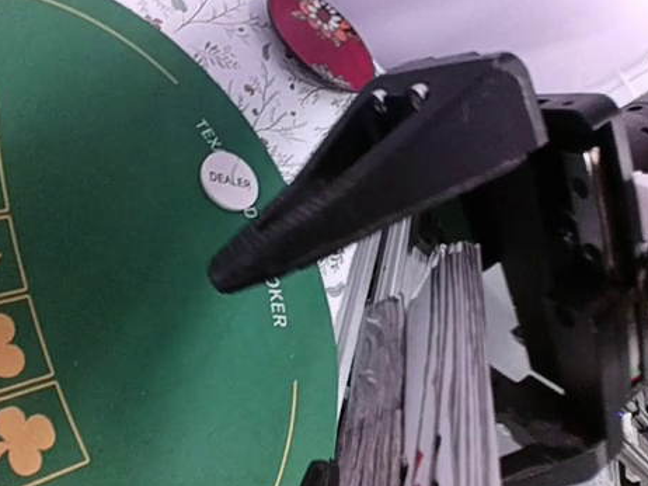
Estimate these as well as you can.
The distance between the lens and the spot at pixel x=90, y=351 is 22.4 cm.
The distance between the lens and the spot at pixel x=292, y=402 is 29.6 cm.
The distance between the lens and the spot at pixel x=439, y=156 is 9.2 cm.
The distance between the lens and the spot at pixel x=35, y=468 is 17.9 cm.
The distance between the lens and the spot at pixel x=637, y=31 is 51.9 cm.
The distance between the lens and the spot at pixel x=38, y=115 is 25.3 cm.
